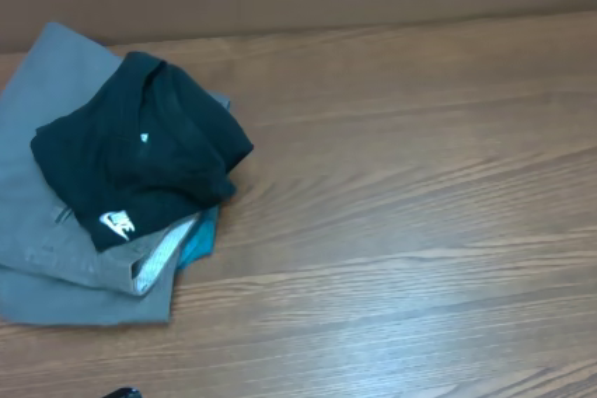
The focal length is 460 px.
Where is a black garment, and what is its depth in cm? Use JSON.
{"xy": [138, 154], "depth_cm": 45.8}
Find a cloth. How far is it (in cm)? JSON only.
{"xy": [4, 226], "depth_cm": 45.6}
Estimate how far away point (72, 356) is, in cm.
48.8
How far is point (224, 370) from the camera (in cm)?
49.5
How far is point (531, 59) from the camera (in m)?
0.696
